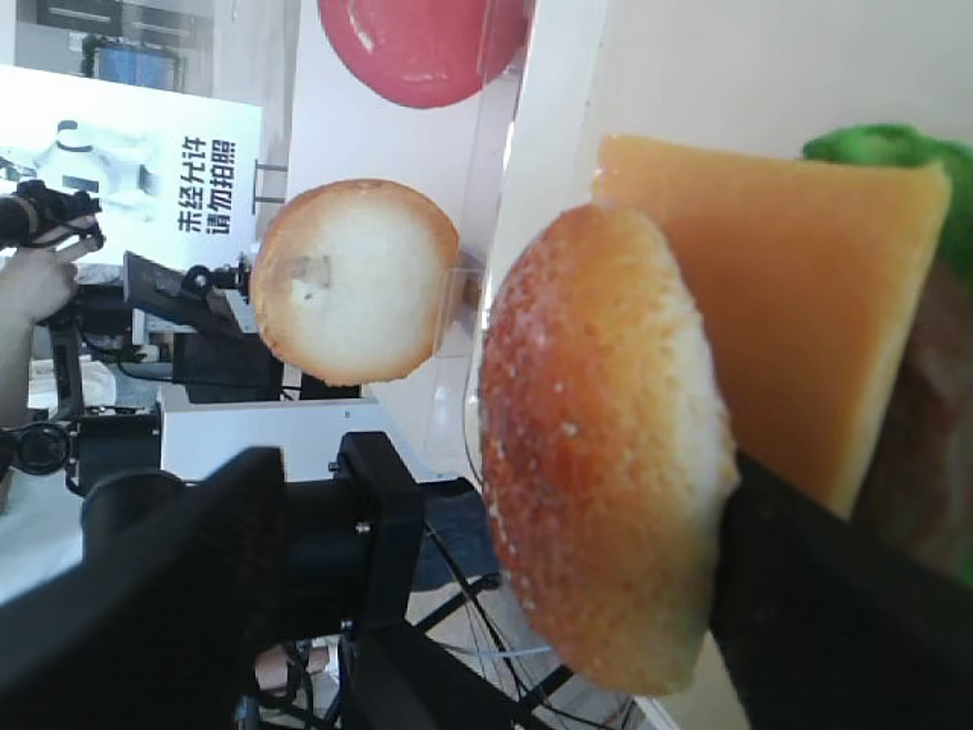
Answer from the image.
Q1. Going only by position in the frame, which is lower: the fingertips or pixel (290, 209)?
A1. the fingertips

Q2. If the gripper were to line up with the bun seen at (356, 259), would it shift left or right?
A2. left

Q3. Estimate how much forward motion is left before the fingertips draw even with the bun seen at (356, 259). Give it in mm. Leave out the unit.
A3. 203

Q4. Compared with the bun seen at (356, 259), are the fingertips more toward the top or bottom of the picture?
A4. bottom

